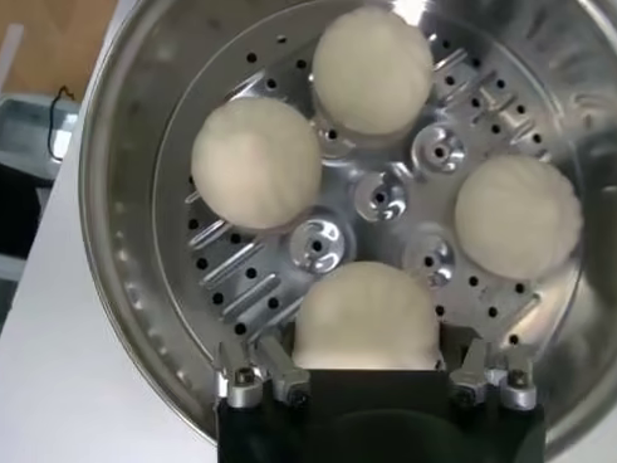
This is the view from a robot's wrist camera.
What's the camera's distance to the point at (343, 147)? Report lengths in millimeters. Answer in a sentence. The range from the camera to the point at (343, 147) is 274 millimeters.
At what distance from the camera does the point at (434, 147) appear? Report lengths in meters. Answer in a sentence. Relative to the camera, the point at (434, 147) sits at a depth of 0.271 meters.
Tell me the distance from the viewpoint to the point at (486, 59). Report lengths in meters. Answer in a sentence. Looking through the camera, the point at (486, 59) is about 0.274 meters away.
